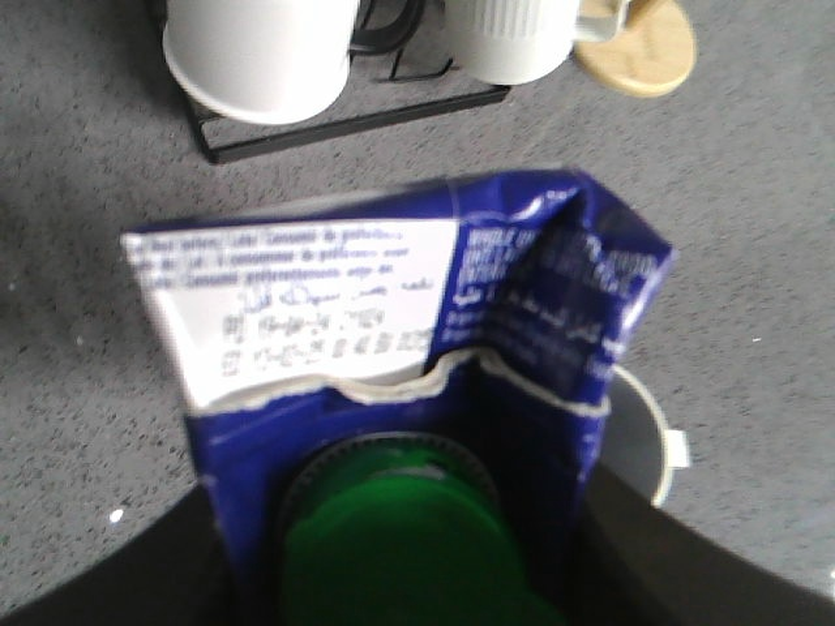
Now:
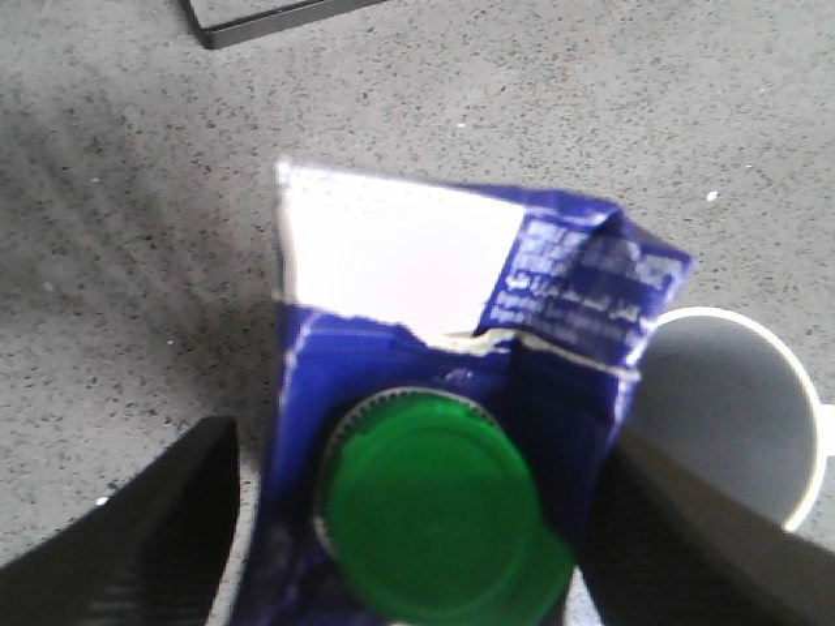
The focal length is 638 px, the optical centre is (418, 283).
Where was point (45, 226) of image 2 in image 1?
[76, 295]
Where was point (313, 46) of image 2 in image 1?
[293, 165]
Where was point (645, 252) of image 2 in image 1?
moved
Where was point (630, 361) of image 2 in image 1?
moved
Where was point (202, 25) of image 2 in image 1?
[210, 146]
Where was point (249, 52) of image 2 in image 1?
[244, 168]
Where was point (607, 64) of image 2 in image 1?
hidden
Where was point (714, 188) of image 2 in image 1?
hidden
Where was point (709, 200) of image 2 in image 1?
hidden
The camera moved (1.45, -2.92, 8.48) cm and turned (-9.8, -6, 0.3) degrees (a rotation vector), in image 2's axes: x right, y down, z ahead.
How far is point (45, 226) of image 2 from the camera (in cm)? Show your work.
In image 1: (76, 295)
Lens distortion: small
Corrected for the turn = (76, 295) rotated by (9.8, 6, -0.3) degrees = (154, 189)
Shift in x = 154 - 45 = 109 px
Pixels from centre = 154 - 418 = -264 px
Depth = (focal length * move right - pixels from centre * move ahead) / shift = (638 * 1.45 - (-264) * 8.48) / 109 = (925.1 - (-2238.72)) / 109 = 3163.82 / 109 = 29.0 cm
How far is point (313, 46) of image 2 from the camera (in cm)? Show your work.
In image 1: (293, 165)
Lens distortion: small
Corrected for the turn = (293, 165) rotated by (9.8, 6, -0.3) degrees = (356, 50)
Shift in x = 356 - 313 = 43 px
Pixels from centre = 356 - 418 = -62 px
Depth = (focal length * move right - pixels from centre * move ahead) / shift = (638 * 1.45 - (-62) * 8.48) / 43 = (925.1 - (-525.76)) / 43 = 1450.86 / 43 = 33.7 cm
